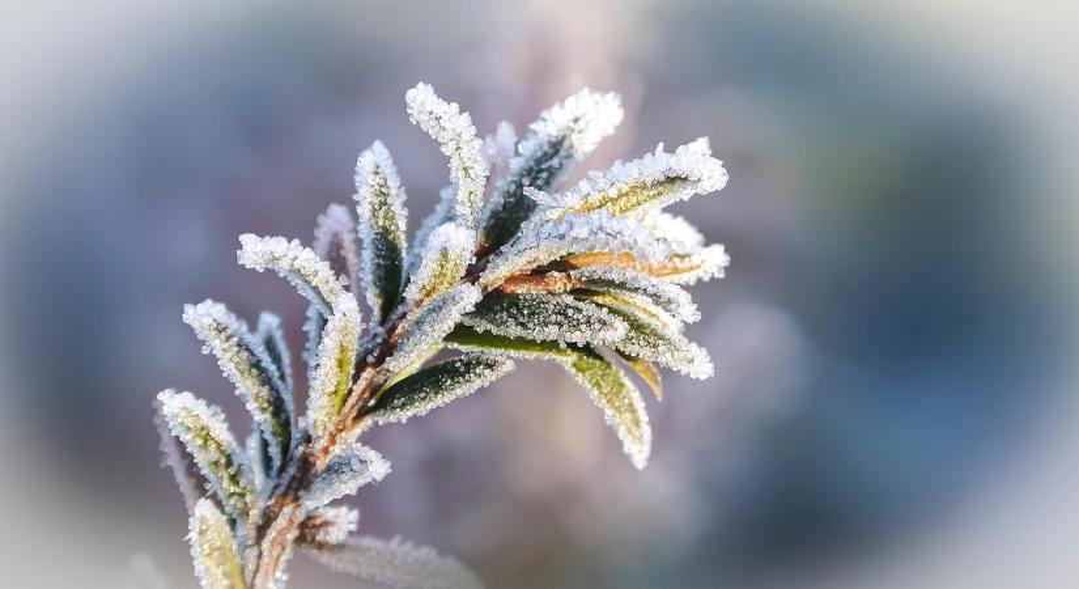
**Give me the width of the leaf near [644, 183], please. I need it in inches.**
0.2 in

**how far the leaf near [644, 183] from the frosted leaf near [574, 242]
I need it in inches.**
0.5 in

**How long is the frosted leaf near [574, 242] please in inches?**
0.7 in

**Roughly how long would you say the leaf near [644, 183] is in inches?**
0.8 in

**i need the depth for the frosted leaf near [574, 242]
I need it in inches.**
4.1 in

